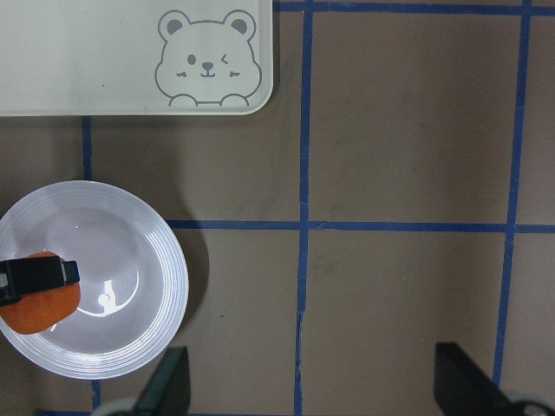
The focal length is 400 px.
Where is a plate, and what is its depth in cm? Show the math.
Pixel: (95, 224)
Opposite edges: (94, 182), (94, 379)
Size in the image = 379 − 182 = 197 px
Physical size ≈ 22.6 cm
Distance = focal length × physical size ÷ size in the image = 400 × 22.6 ÷ 197 = 45.9 cm
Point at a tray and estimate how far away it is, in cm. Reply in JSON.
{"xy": [80, 56], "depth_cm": 43.7}
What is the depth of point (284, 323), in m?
0.480
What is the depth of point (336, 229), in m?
0.465
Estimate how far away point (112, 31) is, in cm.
43.4
